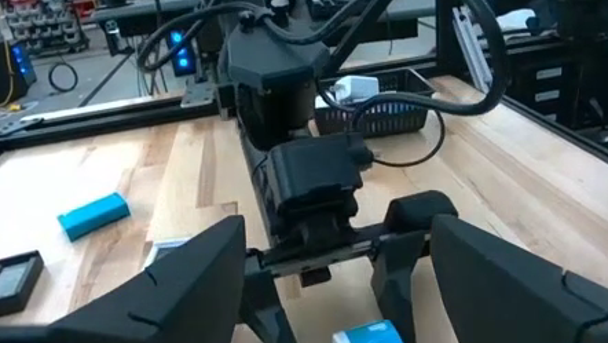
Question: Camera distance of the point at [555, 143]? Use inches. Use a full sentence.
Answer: As far as I can tell, the point at [555, 143] is 18.9 in from the camera.

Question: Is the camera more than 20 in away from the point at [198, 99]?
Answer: yes

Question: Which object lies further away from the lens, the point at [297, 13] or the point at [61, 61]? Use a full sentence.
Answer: As for the point at [297, 13] and the point at [61, 61], the farther away is the point at [61, 61].

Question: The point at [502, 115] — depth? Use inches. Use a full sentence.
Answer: The depth at the point at [502, 115] is 22.3 in.

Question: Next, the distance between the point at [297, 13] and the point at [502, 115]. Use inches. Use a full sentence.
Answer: The actual distance between the point at [297, 13] and the point at [502, 115] is close to 25.0 in.

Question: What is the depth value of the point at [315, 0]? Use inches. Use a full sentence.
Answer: In camera coordinates, the point at [315, 0] has a depth of 39.8 in.

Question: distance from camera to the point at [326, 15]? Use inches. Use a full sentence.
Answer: The depth of the point at [326, 15] is 38.6 in.

